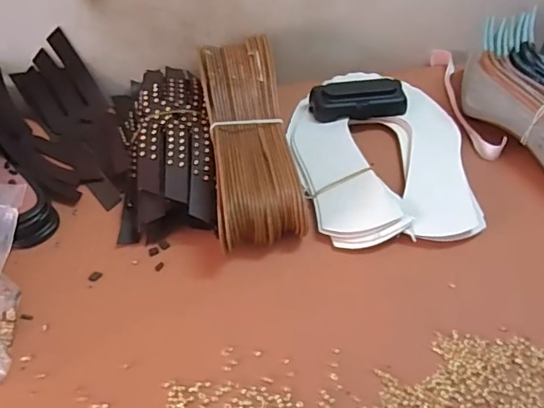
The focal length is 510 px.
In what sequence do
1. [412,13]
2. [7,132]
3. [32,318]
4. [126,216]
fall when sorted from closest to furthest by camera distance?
1. [32,318]
2. [126,216]
3. [7,132]
4. [412,13]

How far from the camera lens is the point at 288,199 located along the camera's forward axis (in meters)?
0.45

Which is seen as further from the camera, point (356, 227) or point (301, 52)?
point (301, 52)

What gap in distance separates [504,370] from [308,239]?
0.20 m

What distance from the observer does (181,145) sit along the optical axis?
0.48 metres

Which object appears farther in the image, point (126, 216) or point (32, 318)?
point (126, 216)

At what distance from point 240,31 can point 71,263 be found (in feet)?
1.03

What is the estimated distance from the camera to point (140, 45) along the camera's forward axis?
0.58 meters

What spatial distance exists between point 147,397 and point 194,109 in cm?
27.7

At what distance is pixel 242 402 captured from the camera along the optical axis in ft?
1.25

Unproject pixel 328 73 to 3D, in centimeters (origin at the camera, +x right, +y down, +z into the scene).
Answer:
(7.3, -16.7, 65.6)

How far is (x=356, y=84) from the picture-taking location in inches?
22.62

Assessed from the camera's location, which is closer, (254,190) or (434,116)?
(254,190)

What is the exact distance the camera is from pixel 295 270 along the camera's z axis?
45.9 cm

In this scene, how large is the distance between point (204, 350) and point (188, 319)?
0.105 feet

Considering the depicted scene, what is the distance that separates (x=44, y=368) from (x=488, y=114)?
498mm

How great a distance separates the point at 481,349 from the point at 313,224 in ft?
0.59

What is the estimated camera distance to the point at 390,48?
65.0cm

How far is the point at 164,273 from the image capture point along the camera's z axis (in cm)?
45.9

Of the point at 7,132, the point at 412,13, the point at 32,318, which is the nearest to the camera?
the point at 32,318

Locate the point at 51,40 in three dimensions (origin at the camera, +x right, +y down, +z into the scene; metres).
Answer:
(-0.236, -0.174, 0.547)

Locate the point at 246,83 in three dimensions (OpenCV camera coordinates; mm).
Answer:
(-26, -123, 522)

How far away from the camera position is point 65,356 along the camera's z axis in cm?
40.5
